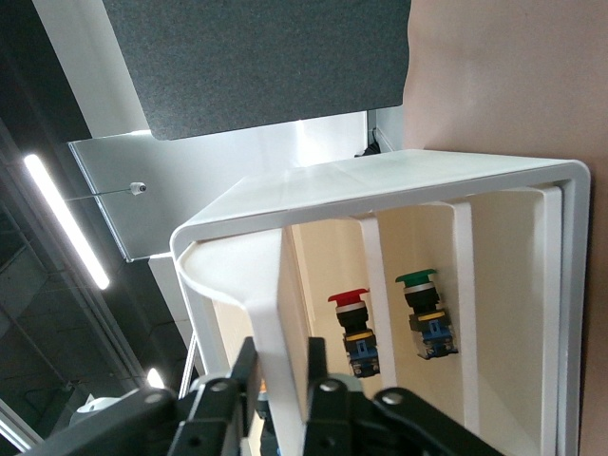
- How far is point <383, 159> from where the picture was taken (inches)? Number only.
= 19.2
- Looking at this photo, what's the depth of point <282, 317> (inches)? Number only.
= 5.9
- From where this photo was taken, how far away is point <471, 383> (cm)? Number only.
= 29.8
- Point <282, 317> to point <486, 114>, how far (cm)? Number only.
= 33.9
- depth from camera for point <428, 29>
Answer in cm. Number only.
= 49.6
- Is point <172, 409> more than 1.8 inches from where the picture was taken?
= Yep.
